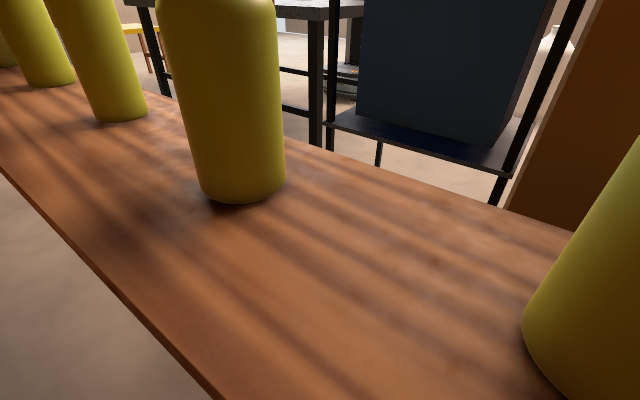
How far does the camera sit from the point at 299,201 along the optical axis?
15.62 inches

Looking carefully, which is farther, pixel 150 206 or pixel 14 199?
pixel 14 199

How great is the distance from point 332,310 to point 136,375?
2.564 ft

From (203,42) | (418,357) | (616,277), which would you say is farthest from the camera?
(203,42)

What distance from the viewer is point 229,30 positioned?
27.6 cm

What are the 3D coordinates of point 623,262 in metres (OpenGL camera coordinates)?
(0.161, -0.033, -0.160)

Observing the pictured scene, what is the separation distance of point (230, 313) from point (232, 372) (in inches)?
1.99

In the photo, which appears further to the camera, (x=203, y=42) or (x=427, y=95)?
(x=427, y=95)

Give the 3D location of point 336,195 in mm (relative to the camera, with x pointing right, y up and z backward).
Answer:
(22, 6, -409)

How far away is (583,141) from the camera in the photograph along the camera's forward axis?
581 millimetres

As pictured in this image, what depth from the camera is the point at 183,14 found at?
26.7cm

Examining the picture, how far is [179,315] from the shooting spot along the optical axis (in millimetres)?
257

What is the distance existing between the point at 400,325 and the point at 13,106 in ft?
3.093

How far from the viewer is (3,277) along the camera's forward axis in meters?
1.021

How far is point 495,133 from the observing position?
82.4 cm

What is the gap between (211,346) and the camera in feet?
0.773

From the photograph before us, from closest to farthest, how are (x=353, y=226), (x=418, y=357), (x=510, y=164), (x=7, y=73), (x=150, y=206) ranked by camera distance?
(x=418, y=357) → (x=353, y=226) → (x=150, y=206) → (x=510, y=164) → (x=7, y=73)

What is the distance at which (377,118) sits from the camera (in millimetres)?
1018

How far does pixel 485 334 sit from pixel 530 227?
7.03 inches

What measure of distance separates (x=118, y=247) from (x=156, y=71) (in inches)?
98.88

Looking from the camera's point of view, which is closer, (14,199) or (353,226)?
(353,226)

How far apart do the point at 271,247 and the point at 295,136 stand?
176.0cm

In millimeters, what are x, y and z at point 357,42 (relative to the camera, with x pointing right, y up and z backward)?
(323, 1357, -2591)
